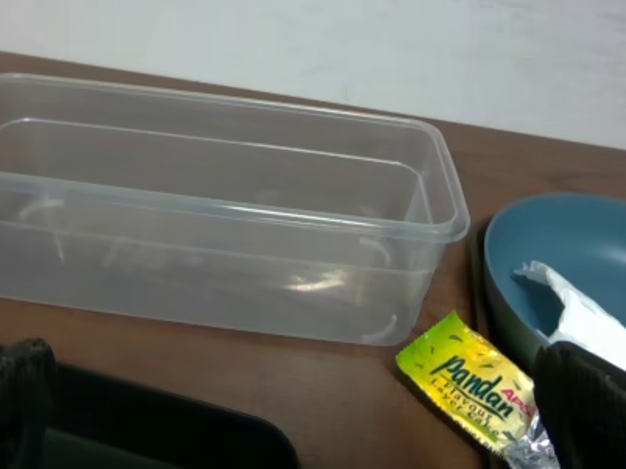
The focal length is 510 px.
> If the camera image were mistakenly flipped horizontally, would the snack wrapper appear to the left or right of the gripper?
left
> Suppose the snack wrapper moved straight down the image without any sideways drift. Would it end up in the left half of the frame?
no
